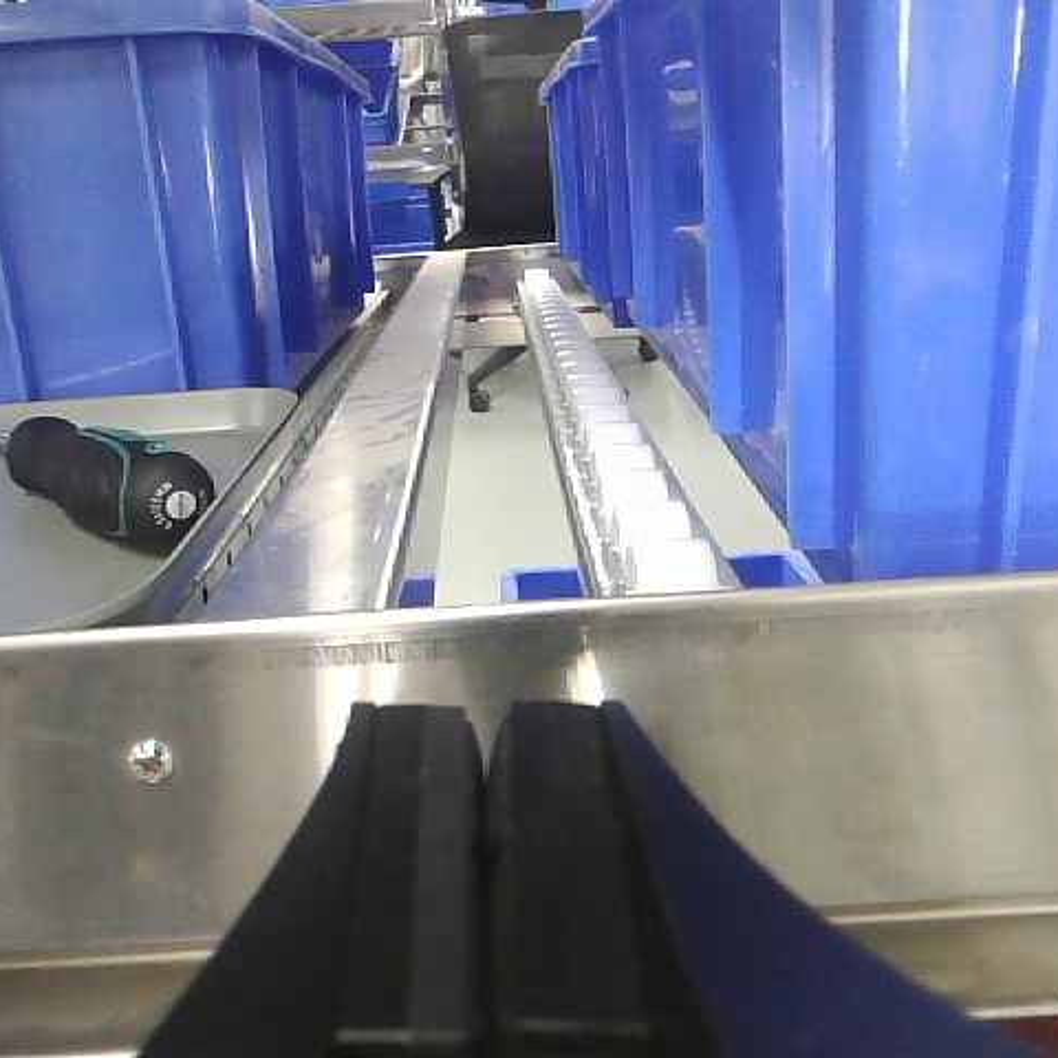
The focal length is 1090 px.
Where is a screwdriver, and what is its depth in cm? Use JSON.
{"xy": [133, 490], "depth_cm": 29.0}
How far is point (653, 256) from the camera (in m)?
0.49
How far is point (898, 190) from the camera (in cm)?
21.7
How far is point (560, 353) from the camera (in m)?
0.60
